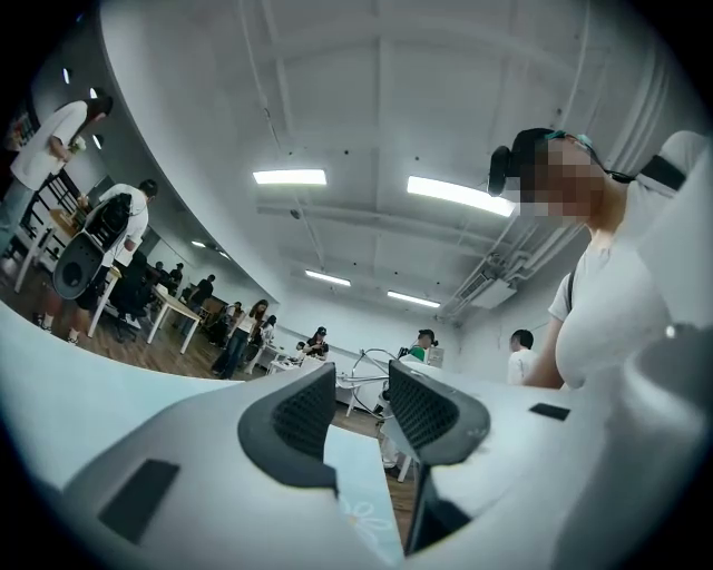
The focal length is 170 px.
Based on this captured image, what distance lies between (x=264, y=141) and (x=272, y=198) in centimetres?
120.8

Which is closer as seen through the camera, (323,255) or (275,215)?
(275,215)

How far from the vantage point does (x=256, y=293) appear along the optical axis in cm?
491.2

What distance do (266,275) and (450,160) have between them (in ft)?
15.736

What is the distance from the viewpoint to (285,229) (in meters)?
3.906

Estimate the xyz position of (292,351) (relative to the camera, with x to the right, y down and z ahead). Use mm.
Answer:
(-1937, 2002, 4501)

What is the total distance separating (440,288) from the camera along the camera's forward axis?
159.72 inches

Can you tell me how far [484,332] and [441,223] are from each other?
2849 millimetres

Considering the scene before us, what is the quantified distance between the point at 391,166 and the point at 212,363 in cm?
460.2

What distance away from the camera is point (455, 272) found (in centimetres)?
342.6

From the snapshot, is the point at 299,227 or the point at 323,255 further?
the point at 323,255

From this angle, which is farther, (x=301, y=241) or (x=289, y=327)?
(x=289, y=327)

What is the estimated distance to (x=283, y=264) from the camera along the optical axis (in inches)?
193.84

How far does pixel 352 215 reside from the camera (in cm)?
307.4

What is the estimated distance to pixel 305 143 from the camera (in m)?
2.206

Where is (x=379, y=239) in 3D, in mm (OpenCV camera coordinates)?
(413, -879, 3402)

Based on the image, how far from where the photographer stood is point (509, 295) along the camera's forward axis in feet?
8.423

